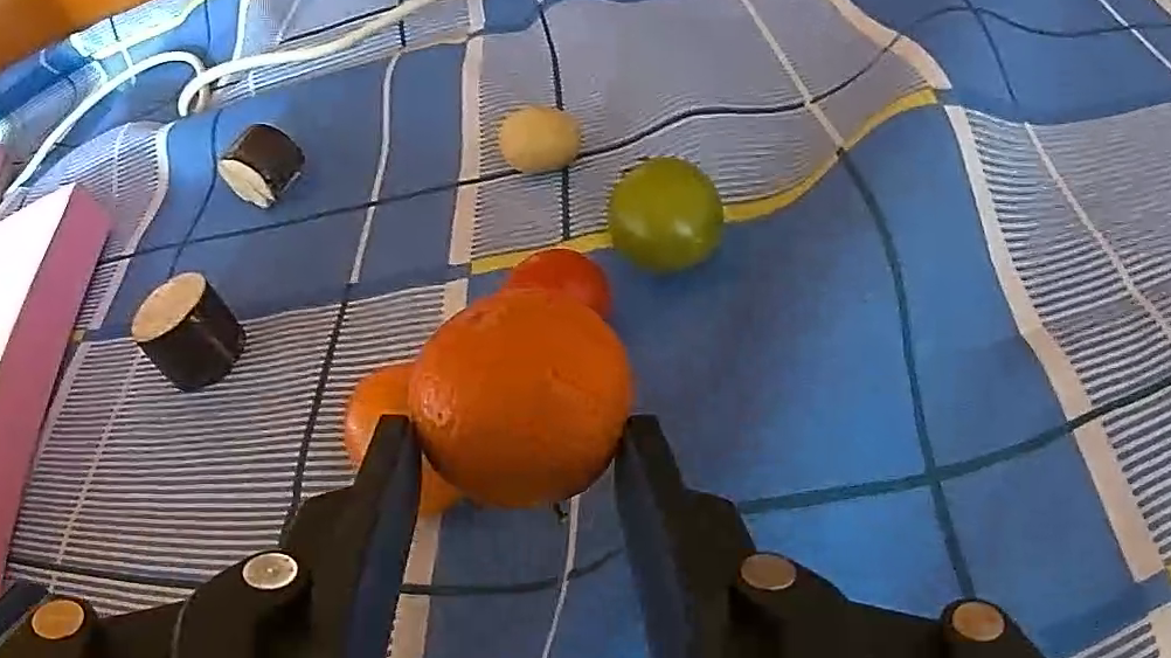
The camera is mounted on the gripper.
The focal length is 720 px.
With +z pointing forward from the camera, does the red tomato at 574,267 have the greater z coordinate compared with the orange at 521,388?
yes

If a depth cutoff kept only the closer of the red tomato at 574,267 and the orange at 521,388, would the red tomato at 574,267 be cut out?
yes

